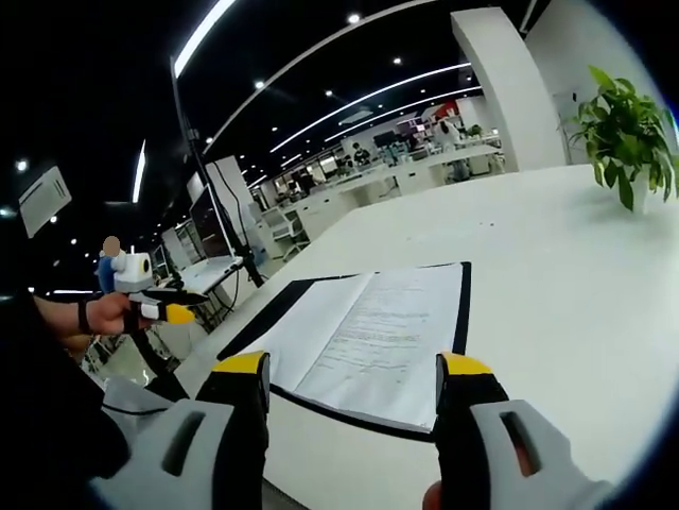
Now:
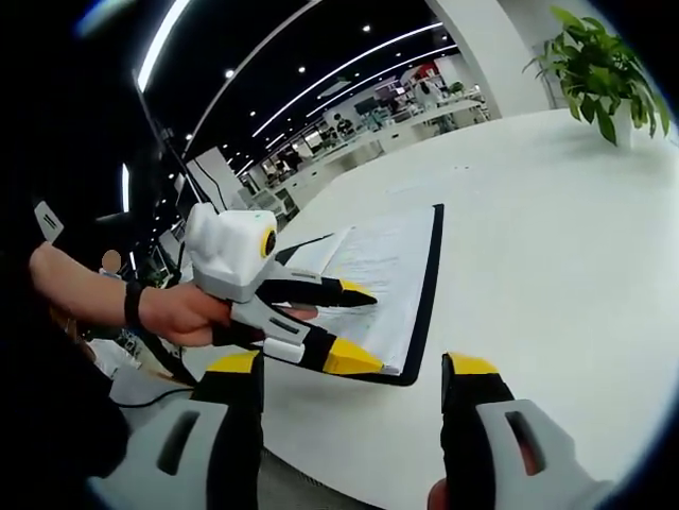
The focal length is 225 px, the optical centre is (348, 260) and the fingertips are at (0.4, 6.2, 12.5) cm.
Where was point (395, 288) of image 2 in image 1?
[425, 346]
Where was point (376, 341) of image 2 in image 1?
[408, 397]
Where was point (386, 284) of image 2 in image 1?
[416, 340]
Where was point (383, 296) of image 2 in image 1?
[414, 353]
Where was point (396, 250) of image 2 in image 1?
[424, 306]
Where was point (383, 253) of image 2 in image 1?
[411, 308]
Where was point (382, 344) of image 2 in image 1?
[415, 401]
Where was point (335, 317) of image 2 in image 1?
[364, 367]
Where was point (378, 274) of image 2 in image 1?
[406, 329]
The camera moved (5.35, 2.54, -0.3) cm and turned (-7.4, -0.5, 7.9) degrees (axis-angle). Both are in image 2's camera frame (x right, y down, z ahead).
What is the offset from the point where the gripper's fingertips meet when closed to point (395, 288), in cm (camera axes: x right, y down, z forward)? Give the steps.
Same point in image 1: (425, 346)
Lens distortion: too large to triangulate
Estimated depth ≈ 26.4 cm
Right of the camera = (x - centre x) · depth / focal length = (395 - 348) · 26.4 / 225 = 5.5 cm
Down from the camera = (y - centre y) · depth / focal length = (288 - 260) · 26.4 / 225 = 3.3 cm
Offset = (right, down, depth) - fingertips = (5.5, 3.3, 26.4) - (0.4, 6.2, 12.5) = (5.1, -2.9, 13.9) cm
If I closed now, would that point be between the fingertips? no
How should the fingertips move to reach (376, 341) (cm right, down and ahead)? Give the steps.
Same point in image 1: (408, 397)
Lens distortion: too large to triangulate
Estimated depth ≈ 21.3 cm
Right of the camera ≈ 2.8 cm
Down from the camera ≈ 8.1 cm
Offset = (right, down, depth) - fingertips = (2.8, 8.1, 21.3) - (0.4, 6.2, 12.5) = (2.4, 1.9, 8.8) cm
If I closed now, would that point be between the fingertips? no
